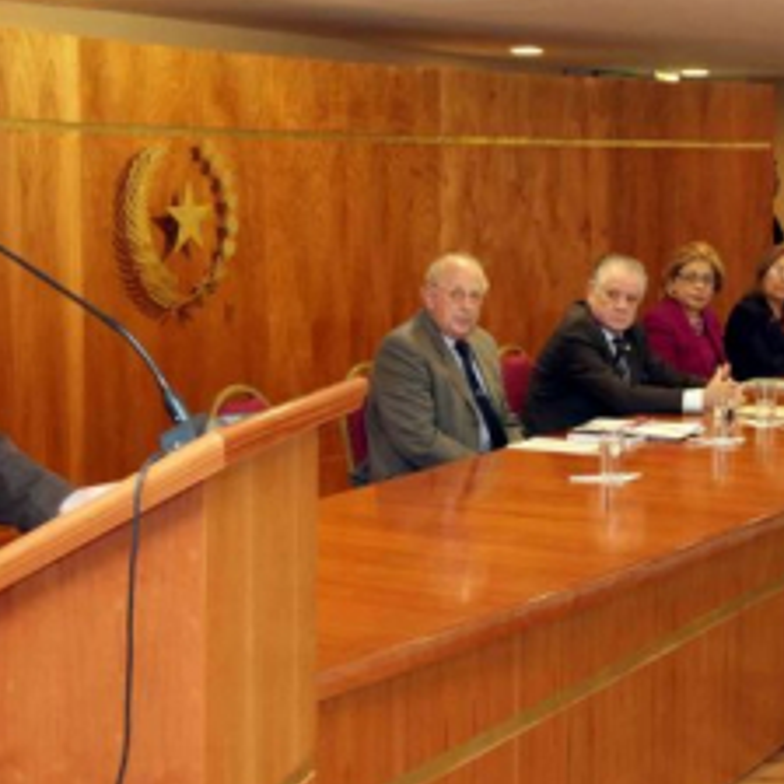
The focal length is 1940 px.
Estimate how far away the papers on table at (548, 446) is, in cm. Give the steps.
Endpoints: (509, 444), (598, 450)
Physical span: about 24.2 cm
Span in the image = sqrt((598 - 509)^2 + (450 - 444)^2) = 89 px
Distance from the camera = focal length * physical span / span in the image = 1940 * 24.2 / 89 = 527.5 cm
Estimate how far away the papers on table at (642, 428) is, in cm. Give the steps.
Endpoints: (575, 428), (701, 431)
Physical span: about 37.1 cm
Span in the image = sqrt((701 - 575)^2 + (431 - 428)^2) = 126 px
Distance from the camera = focal length * physical span / span in the image = 1940 * 37.1 / 126 = 571.2 cm
